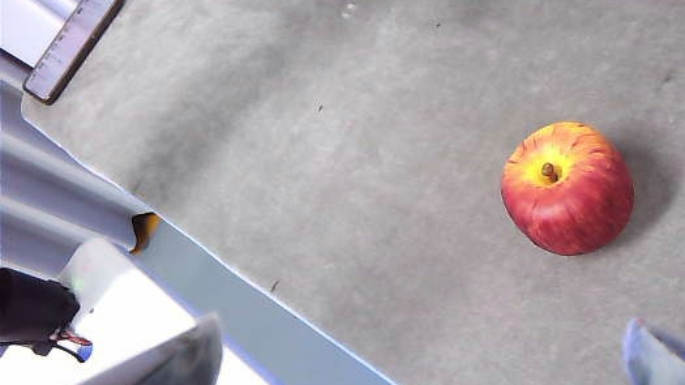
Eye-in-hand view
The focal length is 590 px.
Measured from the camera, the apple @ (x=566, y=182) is 31.2 cm away.
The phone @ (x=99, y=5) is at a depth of 74.1 cm.
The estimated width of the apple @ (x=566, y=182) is 7.4 cm.
